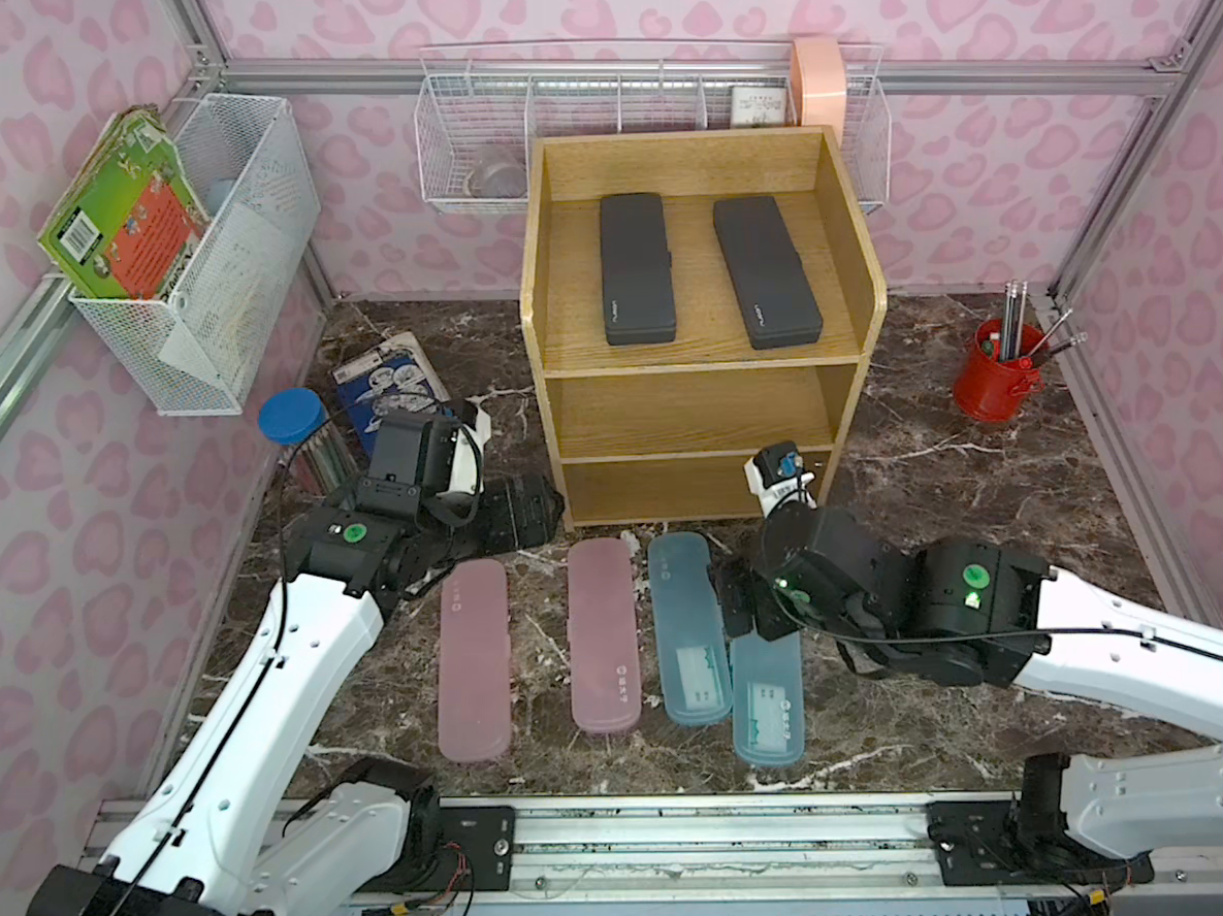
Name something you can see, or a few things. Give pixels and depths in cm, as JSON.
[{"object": "blue-lid pencil tube", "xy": [316, 459], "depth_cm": 87.5}, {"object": "white mesh side basket", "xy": [197, 348], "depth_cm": 73.6}, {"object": "green red book", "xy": [127, 220], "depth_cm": 73.3}, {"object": "red pen holder cup", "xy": [998, 372], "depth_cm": 102.7}]
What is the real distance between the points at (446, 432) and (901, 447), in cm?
66.8
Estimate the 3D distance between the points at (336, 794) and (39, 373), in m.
0.436
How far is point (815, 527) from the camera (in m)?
0.497
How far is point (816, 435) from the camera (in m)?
0.851
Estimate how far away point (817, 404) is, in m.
0.885
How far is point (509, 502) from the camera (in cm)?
69.0
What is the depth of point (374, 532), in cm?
53.8
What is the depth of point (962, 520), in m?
0.982
